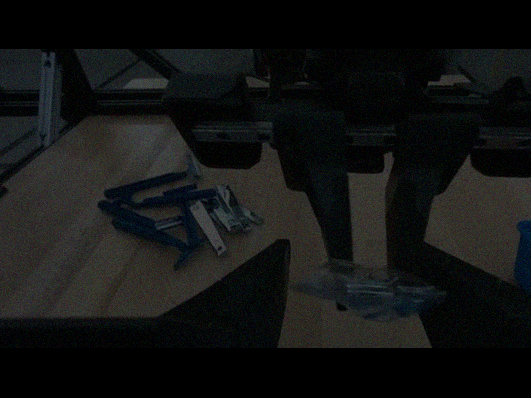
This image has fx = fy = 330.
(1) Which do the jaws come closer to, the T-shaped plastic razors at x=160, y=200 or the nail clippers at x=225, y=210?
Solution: I'd say the nail clippers.
